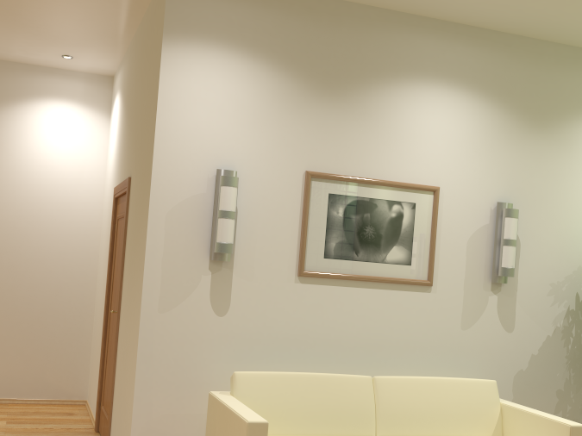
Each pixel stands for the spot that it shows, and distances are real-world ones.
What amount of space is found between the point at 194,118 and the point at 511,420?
2.83m

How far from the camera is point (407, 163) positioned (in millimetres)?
5325

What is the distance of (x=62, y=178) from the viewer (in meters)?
7.64

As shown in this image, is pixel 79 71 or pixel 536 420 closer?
pixel 536 420

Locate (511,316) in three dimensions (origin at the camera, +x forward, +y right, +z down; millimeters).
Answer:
(5553, 1603, 718)

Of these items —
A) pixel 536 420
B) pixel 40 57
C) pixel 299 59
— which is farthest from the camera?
pixel 40 57

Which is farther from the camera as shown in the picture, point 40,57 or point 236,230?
point 40,57

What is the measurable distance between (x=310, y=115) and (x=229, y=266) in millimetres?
1144

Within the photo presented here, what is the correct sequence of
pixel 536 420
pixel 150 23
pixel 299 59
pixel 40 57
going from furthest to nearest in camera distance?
pixel 40 57, pixel 150 23, pixel 299 59, pixel 536 420

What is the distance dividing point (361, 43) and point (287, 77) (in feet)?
1.94

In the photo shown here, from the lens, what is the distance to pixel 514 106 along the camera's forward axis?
18.5ft

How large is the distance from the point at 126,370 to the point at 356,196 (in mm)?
1939

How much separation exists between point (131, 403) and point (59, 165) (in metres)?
3.63

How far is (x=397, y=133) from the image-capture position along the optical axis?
5.31 m

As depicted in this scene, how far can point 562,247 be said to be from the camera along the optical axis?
5720 mm

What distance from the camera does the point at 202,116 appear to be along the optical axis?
16.0 ft

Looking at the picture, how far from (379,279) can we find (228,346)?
113cm

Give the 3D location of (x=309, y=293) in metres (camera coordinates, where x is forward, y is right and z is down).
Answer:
(5.05, 0.13, 0.50)

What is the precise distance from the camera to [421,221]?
210 inches

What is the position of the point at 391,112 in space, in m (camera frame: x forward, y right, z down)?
(5.30, 0.69, -0.72)

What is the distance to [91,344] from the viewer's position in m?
7.67

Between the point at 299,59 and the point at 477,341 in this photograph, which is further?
the point at 477,341

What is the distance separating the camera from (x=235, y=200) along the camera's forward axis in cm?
478
